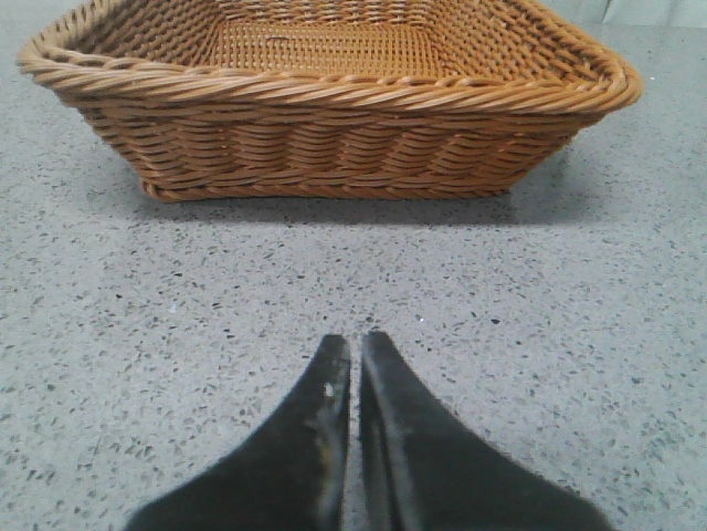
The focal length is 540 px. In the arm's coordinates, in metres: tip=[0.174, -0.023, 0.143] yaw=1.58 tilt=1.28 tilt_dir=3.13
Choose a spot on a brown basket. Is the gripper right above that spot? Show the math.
Brown basket: pixel (333, 123)
Spot straight below the gripper: (338, 489)
Error right in the image ≈ -0.008 m
Error up in the image ≈ 0.115 m
Image right, in the arm's axes = (cos(yaw), sin(yaw)) = (cos(1.58), sin(1.58)) = (-0.009, 1.000)
Image up, in the arm's axes = (-sin(yaw), cos(yaw)) = (-1.000, -0.009)
Move = error right · image right + error up · image up = -0.008 · (-0.009, 1.000) + 0.115 · (-1.000, -0.009) = (-0.115, -0.009) m
Goal = tip + move = (0.174, -0.023) + (-0.115, -0.009) = (0.059, -0.032) m
Distance to move = √((-0.115)² + (-0.009)²) = 0.115 m
Lined up (within 0.02 m)? 0.115 ≥ 0.02, so no
